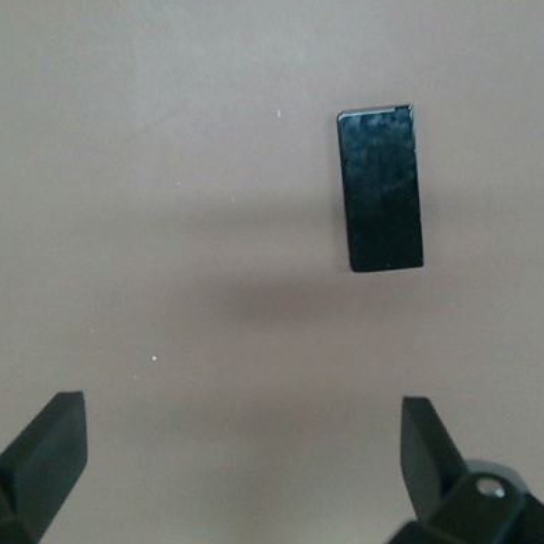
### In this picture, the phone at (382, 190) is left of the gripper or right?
Right

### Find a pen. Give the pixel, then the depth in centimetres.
No pen in this image

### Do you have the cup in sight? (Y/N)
N

